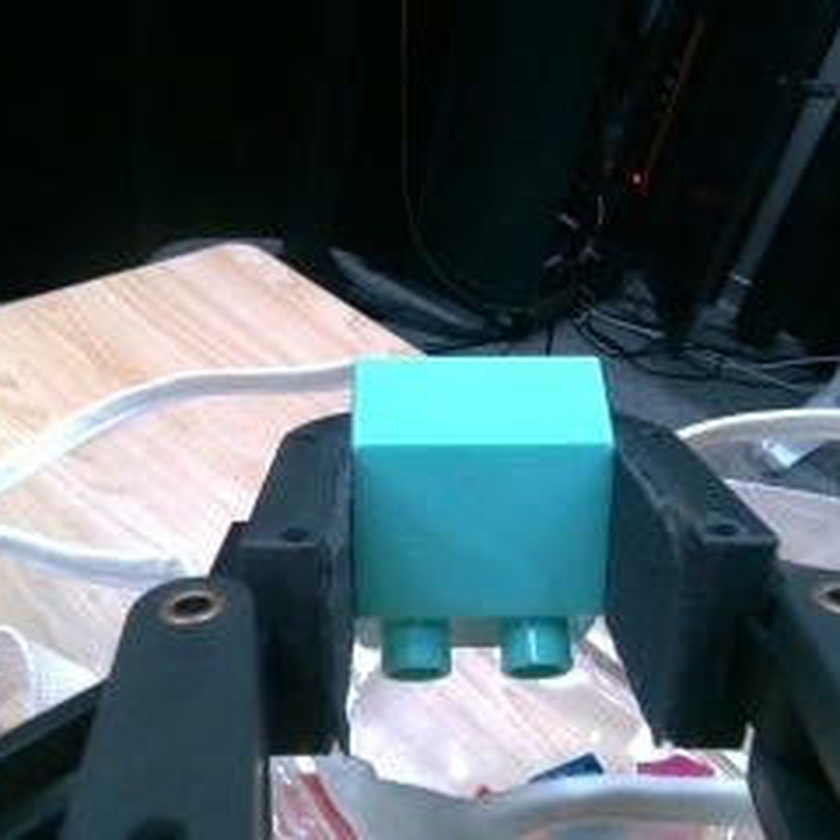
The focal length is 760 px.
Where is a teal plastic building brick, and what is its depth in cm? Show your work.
Position in the image: (481, 432)
Edge pixels: (483, 358), (483, 645)
Apparent span = 645 - 358 = 287 px
Real span ~ 3.8 cm
Depth = focal length * real span / apparent span = 760 * 3.8 / 287 = 10.1 cm
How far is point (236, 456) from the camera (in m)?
0.447
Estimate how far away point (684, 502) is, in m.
0.078
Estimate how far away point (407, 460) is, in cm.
9.1
